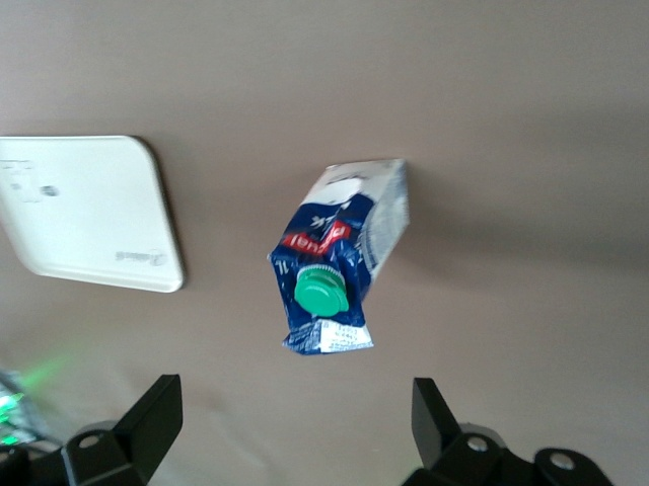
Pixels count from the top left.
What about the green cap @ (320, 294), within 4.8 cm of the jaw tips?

no

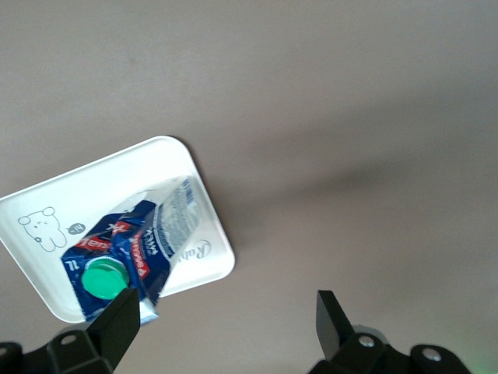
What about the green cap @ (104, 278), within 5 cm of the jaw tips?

no

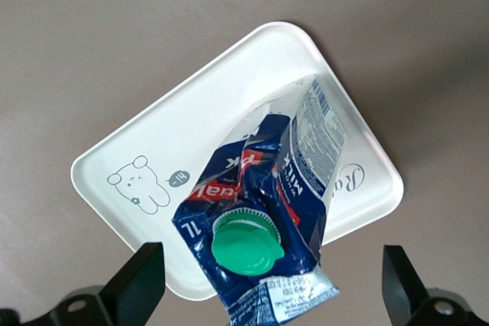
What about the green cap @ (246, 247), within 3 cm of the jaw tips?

yes

